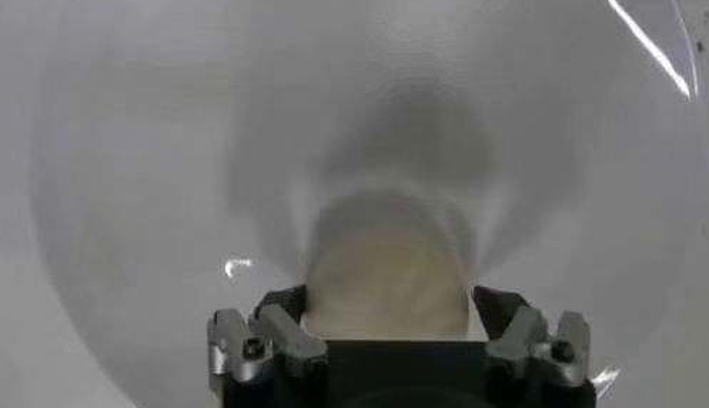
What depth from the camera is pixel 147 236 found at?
9.00 inches

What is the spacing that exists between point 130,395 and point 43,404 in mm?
42

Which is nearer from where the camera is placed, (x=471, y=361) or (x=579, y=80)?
(x=471, y=361)

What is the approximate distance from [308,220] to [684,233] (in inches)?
8.07

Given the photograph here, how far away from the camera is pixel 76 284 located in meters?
0.225

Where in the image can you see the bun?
[387,271]

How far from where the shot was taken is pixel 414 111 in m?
0.231

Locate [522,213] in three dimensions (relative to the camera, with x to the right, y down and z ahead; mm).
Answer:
(88, 5, 242)

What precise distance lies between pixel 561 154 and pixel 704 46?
0.327 ft

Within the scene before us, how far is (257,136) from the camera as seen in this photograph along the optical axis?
0.228 meters

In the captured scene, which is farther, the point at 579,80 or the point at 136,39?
the point at 579,80

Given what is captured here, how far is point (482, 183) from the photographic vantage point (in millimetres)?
238

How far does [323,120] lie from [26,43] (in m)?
0.145

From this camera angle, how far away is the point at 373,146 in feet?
0.762

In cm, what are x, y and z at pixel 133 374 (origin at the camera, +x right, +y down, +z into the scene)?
(-10.7, 8.3, 23.3)

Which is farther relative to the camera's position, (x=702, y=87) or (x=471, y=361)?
(x=702, y=87)

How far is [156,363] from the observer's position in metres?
0.233

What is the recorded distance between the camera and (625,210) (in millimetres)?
246
